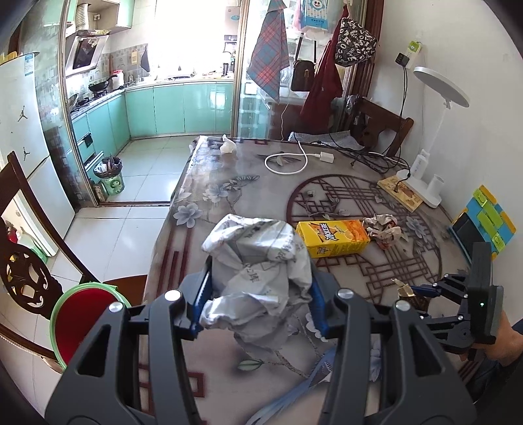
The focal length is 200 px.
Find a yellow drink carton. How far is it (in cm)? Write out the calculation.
Position in the image: (345, 236)
Opposite edges: (332, 220), (333, 256)
Size in the image = √((333 - 332)² + (256 - 220)²) = 36 px
Physical size ≈ 6.5 cm
Depth = focal length × physical size / size in the image = 200 × 6.5 / 36 = 36.1 cm
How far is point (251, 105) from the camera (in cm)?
107.7
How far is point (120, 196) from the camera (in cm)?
146.2
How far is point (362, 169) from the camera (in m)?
0.62
